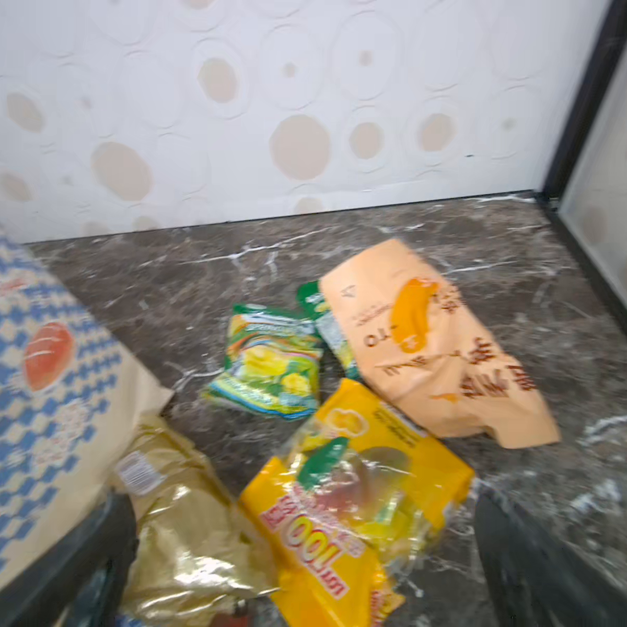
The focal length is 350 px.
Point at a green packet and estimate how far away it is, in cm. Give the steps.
Location: (267, 382)
Edge pixels: (226, 352), (319, 372)
Span in the image = √((319 − 226)² + (372 − 352)²) = 95 px
Actual span ≈ 11.1 cm
Distance from the camera = focal length × actual span / span in the image = 350 × 11.1 / 95 = 40.9 cm
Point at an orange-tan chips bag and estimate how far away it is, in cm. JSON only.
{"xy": [431, 360], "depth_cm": 35.9}
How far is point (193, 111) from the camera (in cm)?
57.1
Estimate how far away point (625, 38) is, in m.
0.453
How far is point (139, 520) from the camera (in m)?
0.264
